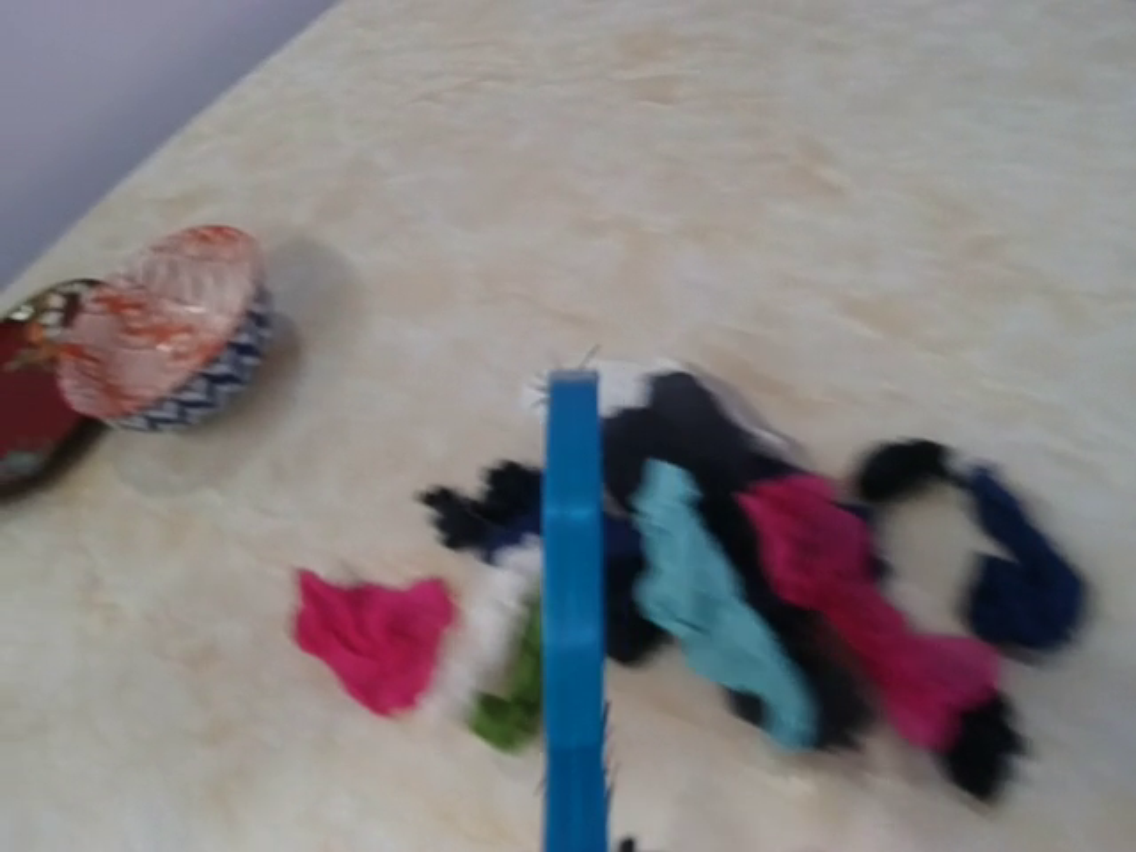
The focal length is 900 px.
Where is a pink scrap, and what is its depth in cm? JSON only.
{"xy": [929, 675], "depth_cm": 24.8}
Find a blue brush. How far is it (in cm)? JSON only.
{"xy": [577, 797], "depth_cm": 10.8}
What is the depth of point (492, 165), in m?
0.488
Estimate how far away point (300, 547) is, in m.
0.378
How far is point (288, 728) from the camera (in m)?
0.330
